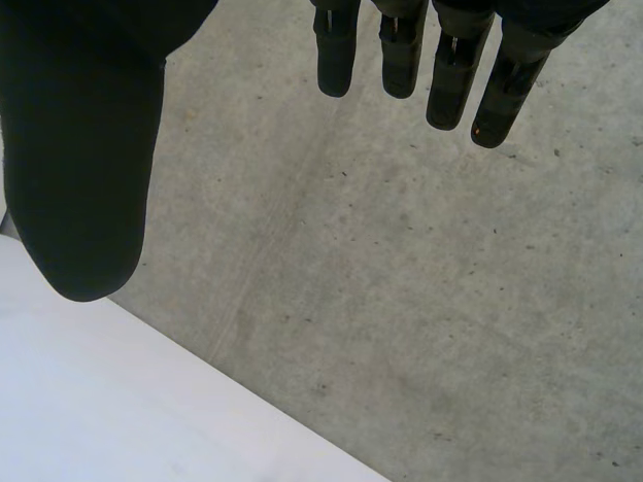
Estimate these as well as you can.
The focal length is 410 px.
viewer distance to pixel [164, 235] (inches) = 31.3
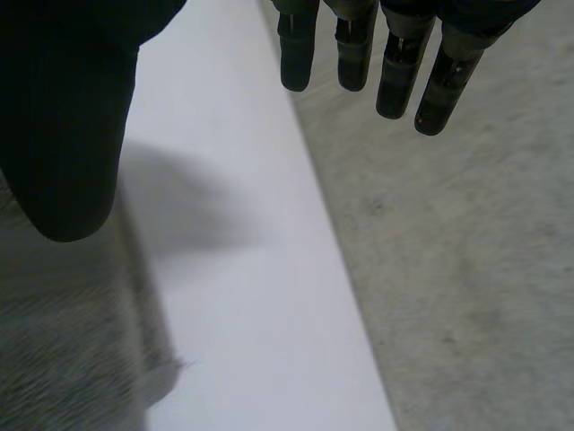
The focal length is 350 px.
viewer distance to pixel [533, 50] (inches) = 17.3
